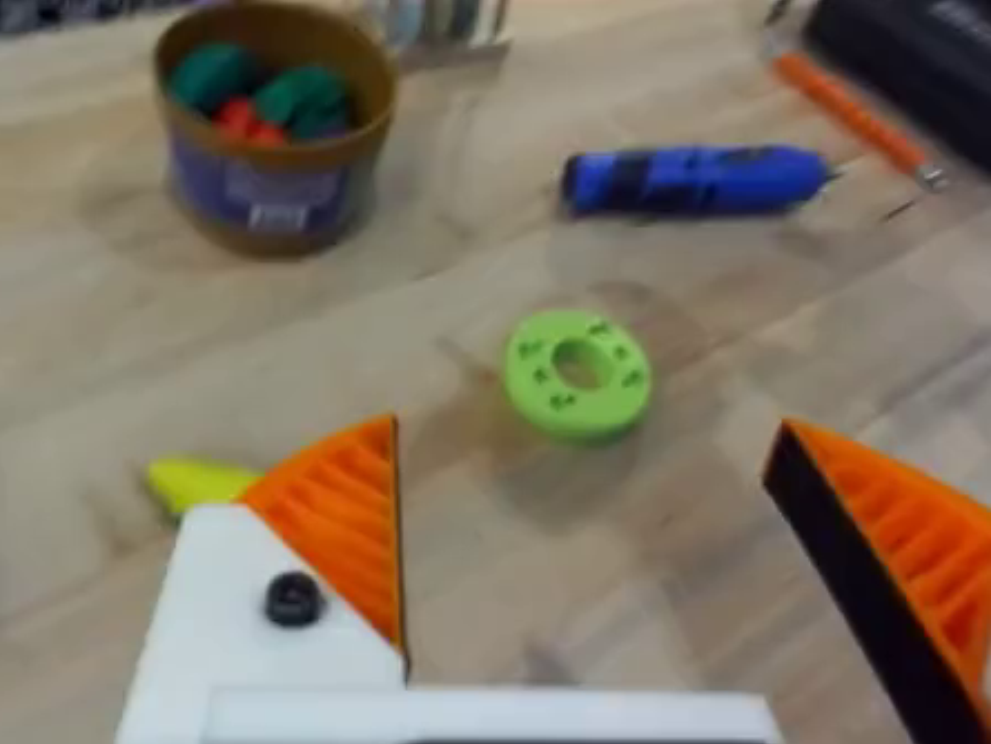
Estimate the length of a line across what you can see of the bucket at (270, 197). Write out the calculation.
Physical span ≈ 12.4 cm
Edges: (165, 128), (388, 128)
Span in the image = 388 - 165 = 223 px
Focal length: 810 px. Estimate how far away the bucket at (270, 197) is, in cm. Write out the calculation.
Distance from the camera = focal length · physical span / span in the image = 810 · 12.4 / 223 = 45.0 cm
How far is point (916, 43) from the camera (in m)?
0.700
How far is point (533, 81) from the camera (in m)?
0.673
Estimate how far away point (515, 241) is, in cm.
56.2
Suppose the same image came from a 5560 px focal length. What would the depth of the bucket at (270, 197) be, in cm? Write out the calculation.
Distance from the camera = focal length · physical span / span in the image = 5560 · 12.4 / 223 = 309.2 cm
